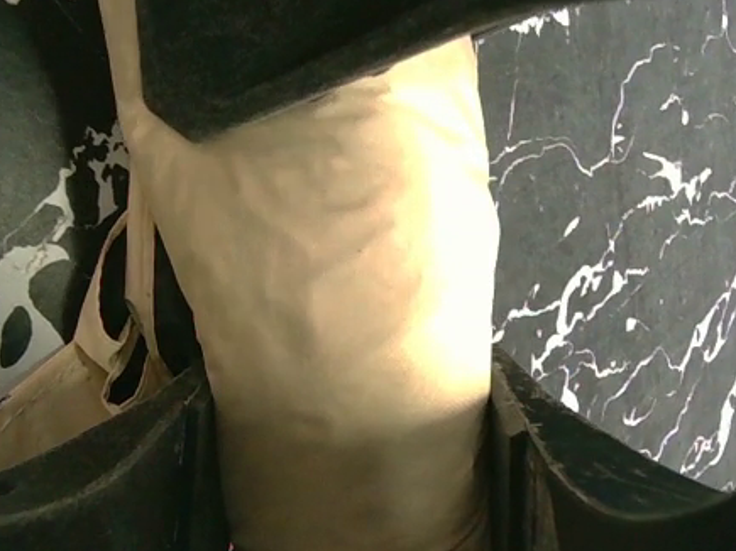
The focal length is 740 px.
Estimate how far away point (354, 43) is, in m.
0.08
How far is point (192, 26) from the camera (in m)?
0.09
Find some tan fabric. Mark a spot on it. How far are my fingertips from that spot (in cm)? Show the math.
Where the fingertips would meet: pixel (356, 356), depth ≈ 14.9 cm
Tan fabric: pixel (322, 212), depth ≈ 10.0 cm
Ahead = object depth - fingertip depth = 10.0 - 14.9 = -4.9 cm
Right of the fingertips ≈ -0.2 cm
Down from the fingertips ≈ -2.5 cm
Distance = √(ahead² + right² + down²) = √((-4.9)² + (-0.2)² + (-2.5)²) = 5.5 cm
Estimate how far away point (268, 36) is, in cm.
8.6
